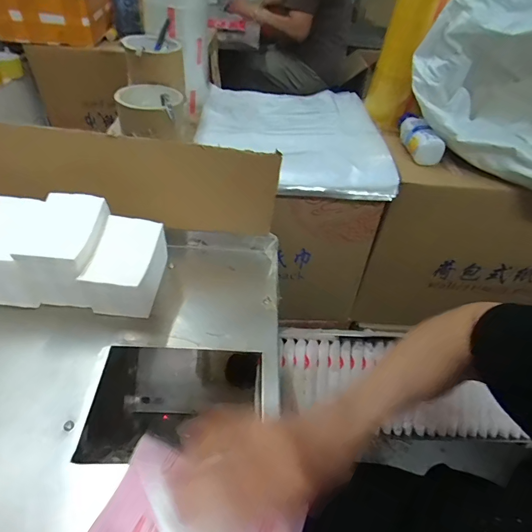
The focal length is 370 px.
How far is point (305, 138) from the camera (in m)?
0.694
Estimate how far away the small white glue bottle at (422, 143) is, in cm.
67.8
